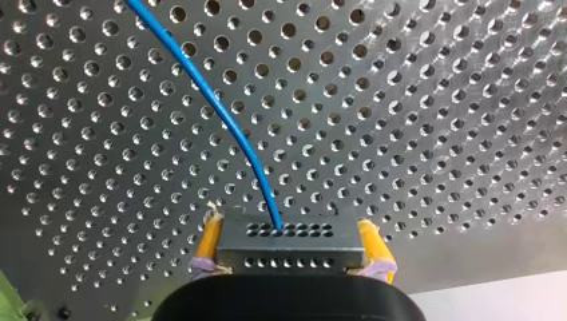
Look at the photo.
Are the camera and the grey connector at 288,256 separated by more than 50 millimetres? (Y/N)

Y

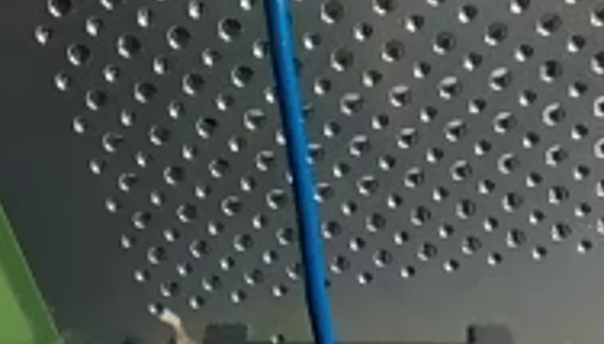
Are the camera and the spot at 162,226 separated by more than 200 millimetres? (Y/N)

Y

